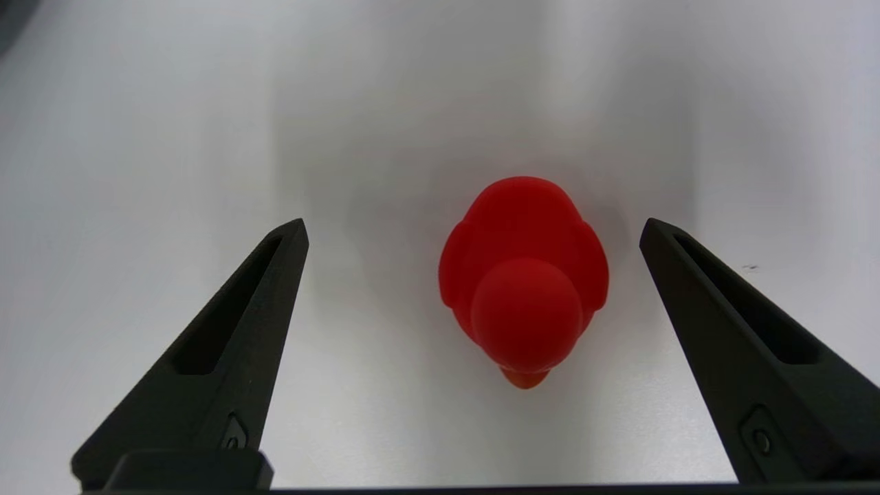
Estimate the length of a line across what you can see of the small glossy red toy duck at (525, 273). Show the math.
Actual size ≈ 4.4 cm
Edge pixels: (468, 211), (580, 333)
Size in pixels = √((580 - 468)² + (333 - 211)²) = 166 px
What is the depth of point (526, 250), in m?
0.114
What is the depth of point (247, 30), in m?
0.152
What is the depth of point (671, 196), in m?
0.136
